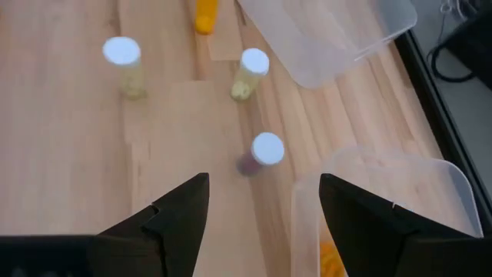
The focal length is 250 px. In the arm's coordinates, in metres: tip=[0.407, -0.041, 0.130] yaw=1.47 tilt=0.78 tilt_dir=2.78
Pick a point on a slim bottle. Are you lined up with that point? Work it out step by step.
Slim bottle: at (120, 48)
Spot straight below the gripper: (220, 213)
Gap right in the image ≈ -0.094 m
Gap up in the image ≈ 0.113 m
Image right, in the arm's axes = (cos(yaw), sin(yaw)) = (cos(1.47), sin(1.47)) = (0.101, 0.995)
Image up, in the arm's axes = (-sin(yaw), cos(yaw)) = (-0.995, 0.101)
Move = gap right × image right + gap up × image up = -0.094 × (0.101, 0.995) + 0.113 × (-0.995, 0.101) = (-0.122, -0.082) m
New position = tip + move = (0.407, -0.041) + (-0.122, -0.082) = (0.285, -0.123) m
Distance to move = √((-0.122)² + (-0.082)²) = 0.147 m
Lined up (within 0.02 m)? 0.147 ≥ 0.02, so no
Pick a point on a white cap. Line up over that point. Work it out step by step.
White cap: at (267, 147)
Spot straight below the gripper: (220, 213)
Gap right in the image ≈ 0.026 m
Gap up in the image ≈ 0.045 m
Image right, in the arm's axes = (cos(yaw), sin(yaw)) = (cos(1.47), sin(1.47)) = (0.101, 0.995)
Image up, in the arm's axes = (-sin(yaw), cos(yaw)) = (-0.995, 0.101)
Move = gap right × image right + gap up × image up = 0.026 × (0.101, 0.995) + 0.045 × (-0.995, 0.101) = (-0.042, 0.030) m
New position = tip + move = (0.407, -0.041) + (-0.042, 0.030) = (0.365, -0.011) m
Distance to move = √((-0.042)² + 0.030²) = 0.052 m
Already lined up (within 0.02 m)? 0.052 ≥ 0.02, so no
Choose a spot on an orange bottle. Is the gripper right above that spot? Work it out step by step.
Orange bottle: at (204, 20)
Spot straight below the gripper: (220, 213)
Gap right in the image ≈ -0.031 m
Gap up in the image ≈ 0.204 m
Image right, in the arm's axes = (cos(yaw), sin(yaw)) = (cos(1.47), sin(1.47)) = (0.101, 0.995)
Image up, in the arm's axes = (-sin(yaw), cos(yaw)) = (-0.995, 0.101)
Move = gap right × image right + gap up × image up = -0.031 × (0.101, 0.995) + 0.204 × (-0.995, 0.101) = (-0.206, -0.010) m
New position = tip + move = (0.407, -0.041) + (-0.206, -0.010) = (0.201, -0.051) m
Distance to move = √((-0.206)² + (-0.010)²) = 0.206 m
Lined up (within 0.02 m)? 0.206 ≥ 0.02, so no
